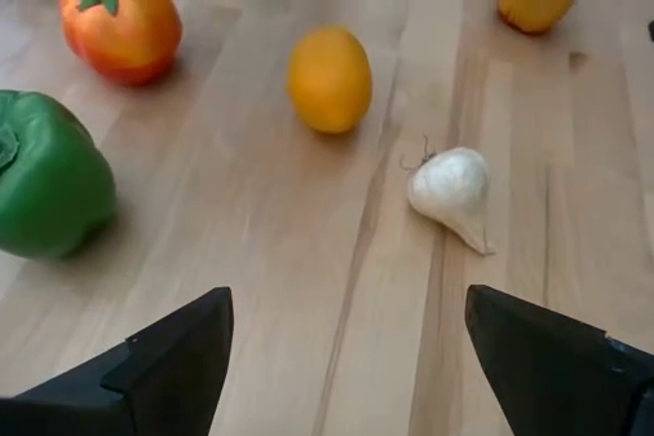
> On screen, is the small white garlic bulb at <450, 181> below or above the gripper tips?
above
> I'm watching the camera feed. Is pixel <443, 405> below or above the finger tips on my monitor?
below
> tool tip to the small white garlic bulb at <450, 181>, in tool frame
right by 0.070 m, up by 0.004 m and forward by 0.138 m
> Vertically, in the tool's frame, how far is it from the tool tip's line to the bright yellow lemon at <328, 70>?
up by 0.064 m
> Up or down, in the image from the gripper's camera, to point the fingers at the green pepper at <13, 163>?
up
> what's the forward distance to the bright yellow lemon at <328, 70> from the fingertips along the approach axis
0.184 m
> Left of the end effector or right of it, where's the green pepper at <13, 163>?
left
